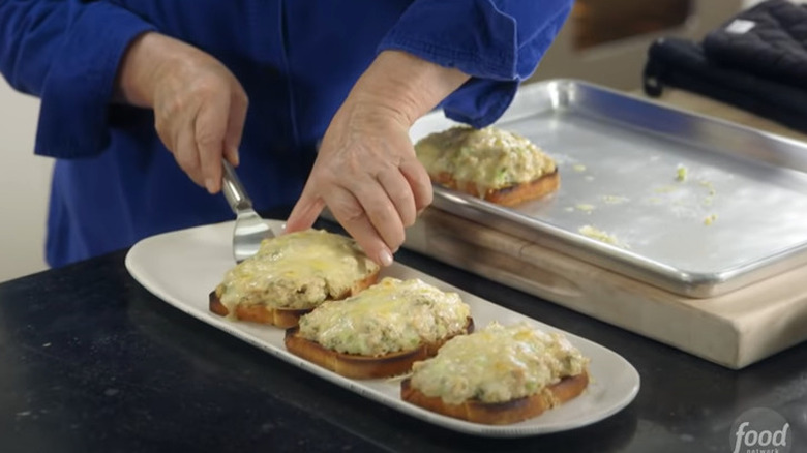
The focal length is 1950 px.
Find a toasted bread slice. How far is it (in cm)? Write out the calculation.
Position in the image: (381, 329)
Endpoints: (288, 348), (470, 308)
Span in the image = √((470 - 288)² + (348 - 308)²) = 186 px
True span ≈ 11.5 cm
Distance from the camera = focal length · true span / span in the image = 1950 · 11.5 / 186 = 120.6 cm
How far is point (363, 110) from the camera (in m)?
1.33
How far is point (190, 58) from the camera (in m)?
1.45
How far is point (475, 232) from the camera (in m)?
1.37
